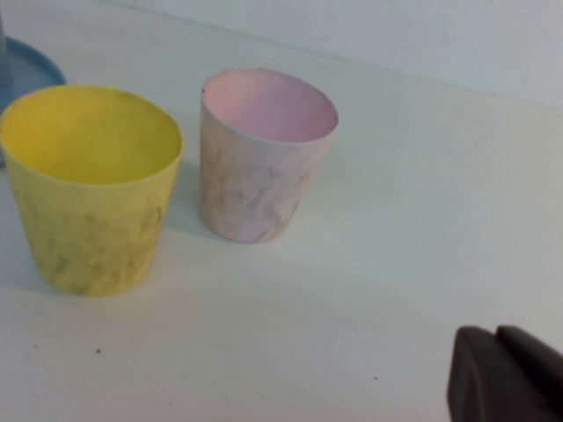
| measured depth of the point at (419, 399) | 32cm. |
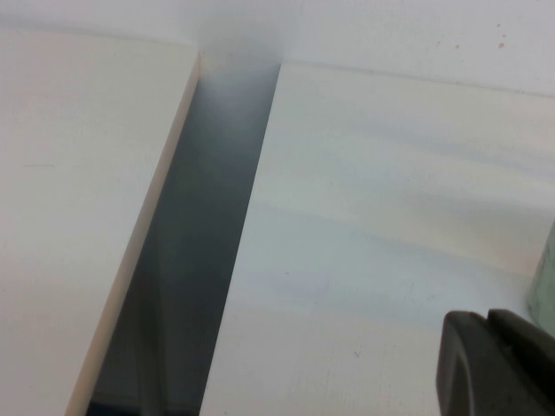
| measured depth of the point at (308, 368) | 30cm. |
